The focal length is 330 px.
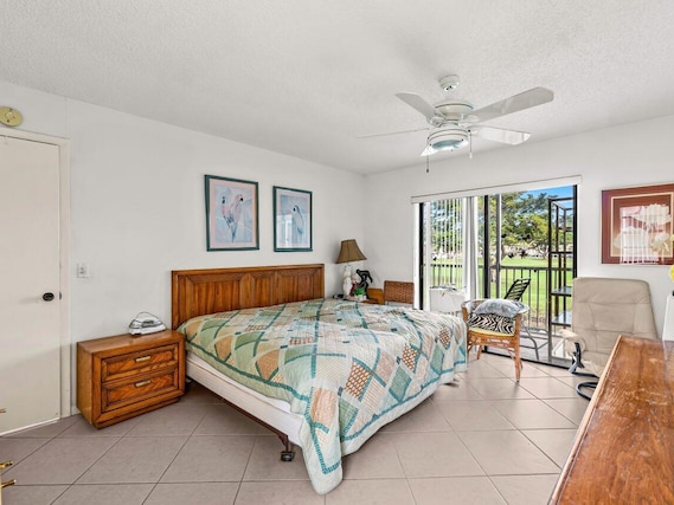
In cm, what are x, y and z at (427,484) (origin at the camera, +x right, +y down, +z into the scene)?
(51, 132, 190)

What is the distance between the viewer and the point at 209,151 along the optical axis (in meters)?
3.46

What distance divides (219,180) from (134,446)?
2473 millimetres

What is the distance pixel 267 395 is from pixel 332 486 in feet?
2.09

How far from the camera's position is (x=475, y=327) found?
363 centimetres

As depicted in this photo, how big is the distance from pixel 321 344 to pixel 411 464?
36.0 inches

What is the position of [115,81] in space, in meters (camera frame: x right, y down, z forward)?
(-1.58, -1.23, 2.33)

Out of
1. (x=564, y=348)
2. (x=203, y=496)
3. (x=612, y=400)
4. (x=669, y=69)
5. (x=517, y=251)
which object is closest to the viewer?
(x=612, y=400)

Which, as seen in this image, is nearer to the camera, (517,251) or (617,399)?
(617,399)

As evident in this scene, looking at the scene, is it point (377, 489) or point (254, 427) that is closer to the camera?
point (377, 489)

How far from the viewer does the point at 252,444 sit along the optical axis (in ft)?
7.52

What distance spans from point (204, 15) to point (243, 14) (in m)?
0.20

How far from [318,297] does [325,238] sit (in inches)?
33.5

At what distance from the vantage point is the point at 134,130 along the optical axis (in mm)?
2943

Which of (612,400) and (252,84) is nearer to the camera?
(612,400)

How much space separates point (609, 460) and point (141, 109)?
139 inches

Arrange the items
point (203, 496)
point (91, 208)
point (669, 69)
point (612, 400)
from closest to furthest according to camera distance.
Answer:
1. point (612, 400)
2. point (203, 496)
3. point (669, 69)
4. point (91, 208)

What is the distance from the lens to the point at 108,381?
2.38 metres

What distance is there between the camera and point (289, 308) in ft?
12.1

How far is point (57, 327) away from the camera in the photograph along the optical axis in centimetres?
253

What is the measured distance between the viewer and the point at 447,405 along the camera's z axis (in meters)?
2.84

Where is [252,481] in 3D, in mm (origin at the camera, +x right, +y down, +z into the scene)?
(-490, 1335, 1915)

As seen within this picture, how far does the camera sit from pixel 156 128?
3089 mm
